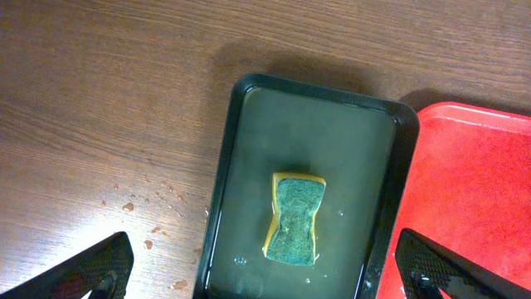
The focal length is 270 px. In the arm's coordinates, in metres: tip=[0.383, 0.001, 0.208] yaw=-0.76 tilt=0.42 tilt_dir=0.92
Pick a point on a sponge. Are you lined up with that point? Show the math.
Sponge: pixel (297, 188)
Where the gripper would land: (274, 174)
Error right in the image ≈ 0.024 m
Error up in the image ≈ -0.013 m
Image right, in the arm's axes = (cos(yaw), sin(yaw)) = (cos(-0.76), sin(-0.76)) = (0.725, -0.689)
Image up, in the arm's axes = (-sin(yaw), cos(yaw)) = (0.689, 0.725)
Move = error right × image right + error up × image up = 0.024 × (0.725, -0.689) + (-0.013) × (0.689, 0.725) = (0.008, -0.026) m
Goal = tip + move = (0.383, 0.001) + (0.008, -0.026) = (0.391, -0.025) m
Distance to move = √(0.008² + (-0.026)²) = 0.027 m
Lined up (within 0.02 m)? 0.027 ≥ 0.02, so no
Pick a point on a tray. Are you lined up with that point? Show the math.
Tray: pixel (333, 134)
Where the gripper would land: (274, 174)
Error right in the image ≈ 0.065 m
Error up in the image ≈ 0.045 m
Image right, in the arm's axes = (cos(yaw), sin(yaw)) = (cos(-0.76), sin(-0.76)) = (0.725, -0.689)
Image up, in the arm's axes = (-sin(yaw), cos(yaw)) = (0.689, 0.725)
Move = error right × image right + error up × image up = 0.065 × (0.725, -0.689) + 0.045 × (0.689, 0.725) = (0.078, -0.012) m
Goal = tip + move = (0.383, 0.001) + (0.078, -0.012) = (0.461, -0.011) m
Distance to move = √(0.078² + (-0.012)²) = 0.079 m
Lined up (within 0.02 m)? 0.079 ≥ 0.02, so no
